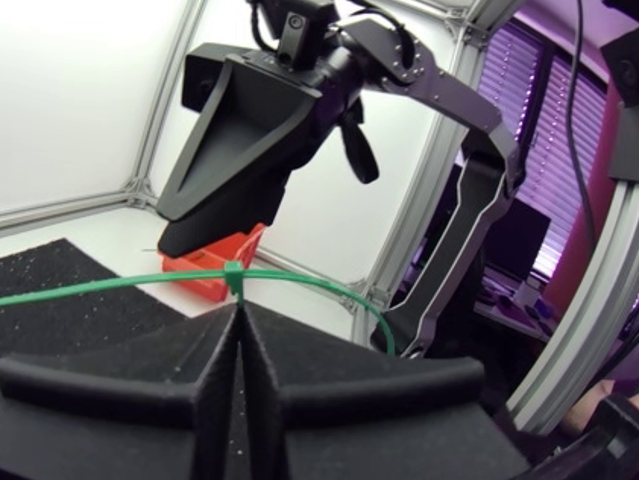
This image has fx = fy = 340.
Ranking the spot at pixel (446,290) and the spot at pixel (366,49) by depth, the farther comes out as the spot at pixel (446,290).
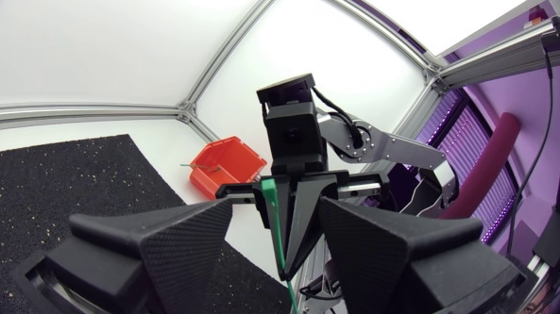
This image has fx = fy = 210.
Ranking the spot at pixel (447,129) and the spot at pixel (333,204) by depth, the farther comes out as the spot at pixel (447,129).
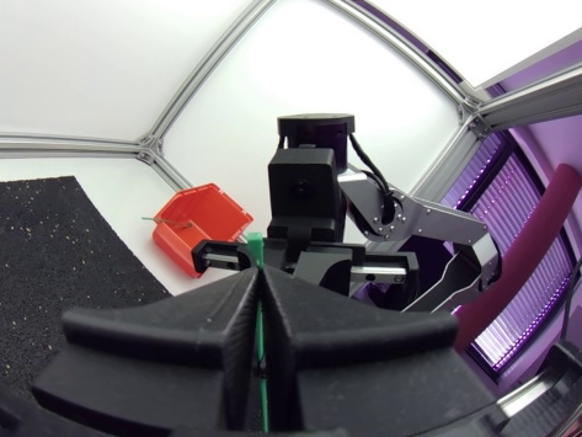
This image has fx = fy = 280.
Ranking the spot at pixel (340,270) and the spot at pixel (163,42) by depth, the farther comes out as the spot at pixel (163,42).
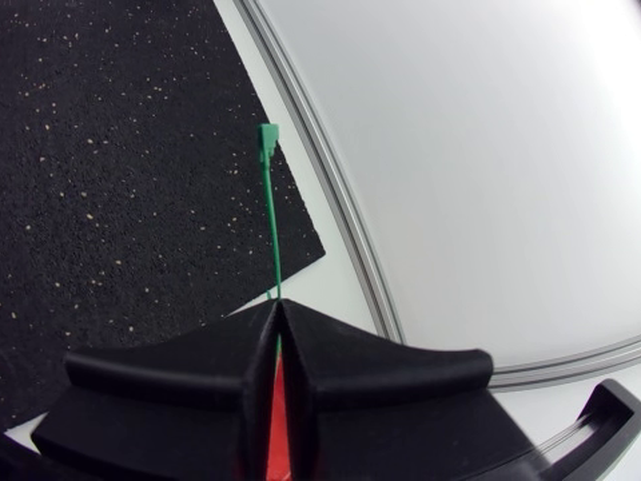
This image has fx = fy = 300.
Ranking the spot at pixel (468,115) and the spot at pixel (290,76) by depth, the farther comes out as the spot at pixel (290,76).
